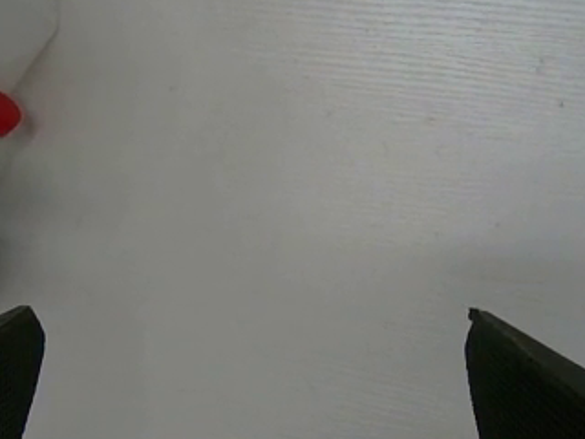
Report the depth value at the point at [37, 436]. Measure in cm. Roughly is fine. approx. 55 cm
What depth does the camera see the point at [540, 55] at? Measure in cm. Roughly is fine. approx. 43 cm
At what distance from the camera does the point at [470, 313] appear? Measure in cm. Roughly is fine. approx. 44 cm
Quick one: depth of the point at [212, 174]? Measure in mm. approx. 501 mm
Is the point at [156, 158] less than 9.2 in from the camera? nope
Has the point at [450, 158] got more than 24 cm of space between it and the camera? yep
